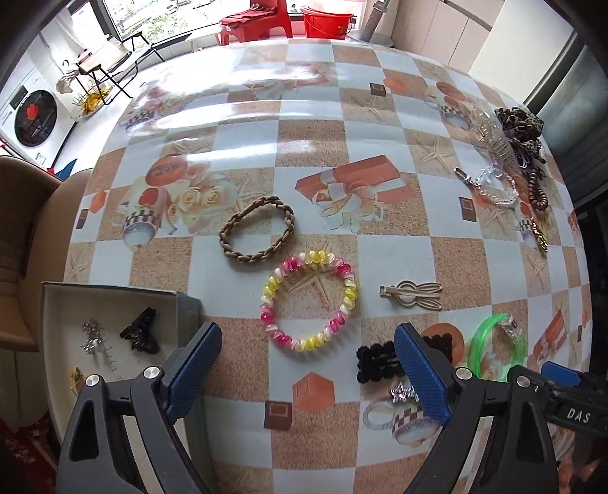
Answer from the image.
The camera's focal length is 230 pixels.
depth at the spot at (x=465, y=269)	17.5 cm.
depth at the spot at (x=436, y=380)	6.6 cm.
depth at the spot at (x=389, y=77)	23.3 cm.
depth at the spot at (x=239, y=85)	22.6 cm.
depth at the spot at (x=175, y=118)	21.6 cm.
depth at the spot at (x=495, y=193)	19.7 cm.
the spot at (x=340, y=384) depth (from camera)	15.3 cm.
